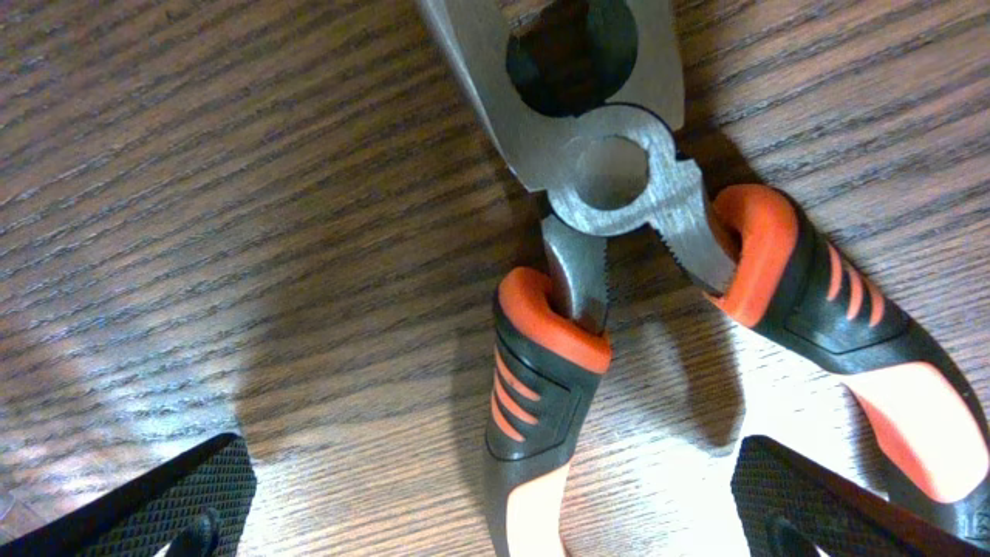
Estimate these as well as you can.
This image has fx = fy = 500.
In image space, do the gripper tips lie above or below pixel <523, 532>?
above
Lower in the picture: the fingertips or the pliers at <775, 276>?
the fingertips
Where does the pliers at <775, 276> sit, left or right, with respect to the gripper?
right
